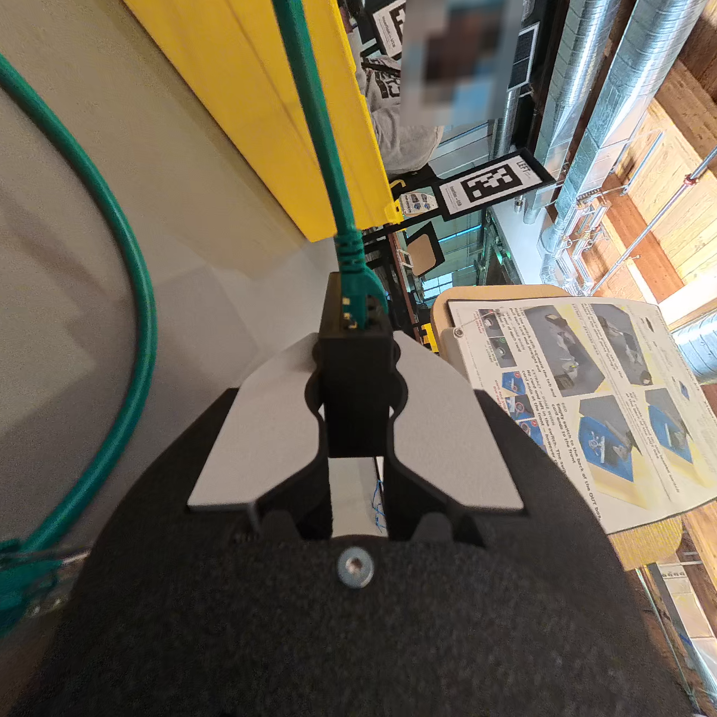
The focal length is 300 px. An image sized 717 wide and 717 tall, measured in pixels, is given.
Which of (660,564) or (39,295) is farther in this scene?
(660,564)

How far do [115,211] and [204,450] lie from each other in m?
0.105

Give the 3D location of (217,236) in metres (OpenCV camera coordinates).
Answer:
(-0.086, -0.075, 0.185)

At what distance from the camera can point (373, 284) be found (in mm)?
95

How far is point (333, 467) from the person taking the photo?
0.821 feet

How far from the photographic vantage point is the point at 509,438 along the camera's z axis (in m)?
0.077

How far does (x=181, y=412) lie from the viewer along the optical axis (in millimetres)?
126

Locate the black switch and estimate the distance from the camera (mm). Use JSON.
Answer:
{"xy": [355, 388], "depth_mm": 101}

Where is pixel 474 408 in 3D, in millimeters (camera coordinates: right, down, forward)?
(33, 14, 86)

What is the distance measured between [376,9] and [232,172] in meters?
1.753

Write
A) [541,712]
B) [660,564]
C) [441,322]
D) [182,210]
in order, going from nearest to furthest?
[541,712]
[182,210]
[441,322]
[660,564]

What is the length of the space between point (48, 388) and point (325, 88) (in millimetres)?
230

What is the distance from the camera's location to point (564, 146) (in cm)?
382.5

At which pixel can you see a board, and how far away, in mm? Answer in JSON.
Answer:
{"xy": [582, 399], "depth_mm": 365}

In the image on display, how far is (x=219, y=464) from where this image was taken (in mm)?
70

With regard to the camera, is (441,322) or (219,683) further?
(441,322)

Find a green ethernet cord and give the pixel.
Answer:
[329,155]

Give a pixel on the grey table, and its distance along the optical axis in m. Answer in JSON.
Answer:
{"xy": [82, 254], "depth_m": 0.105}

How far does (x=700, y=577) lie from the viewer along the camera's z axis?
3.796m

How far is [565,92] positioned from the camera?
3.167 metres

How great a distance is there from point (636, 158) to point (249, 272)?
5.109 m
